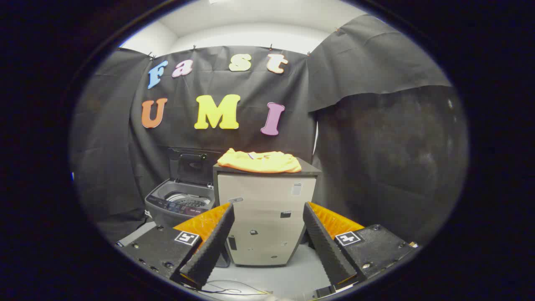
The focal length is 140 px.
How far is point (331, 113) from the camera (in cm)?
82.6
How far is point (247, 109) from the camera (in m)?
0.984
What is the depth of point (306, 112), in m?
1.018
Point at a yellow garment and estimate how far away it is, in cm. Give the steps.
Position in the image: (272, 162)
Edge pixels: (219, 158), (299, 164)
Apparent size = sqrt((299 - 219)**2 + (164 - 158)**2) = 80 px
Physical size ~ 28.8 cm
Depth = focal length * physical size / apparent size = 140 * 28.8 / 80 = 50.4 cm
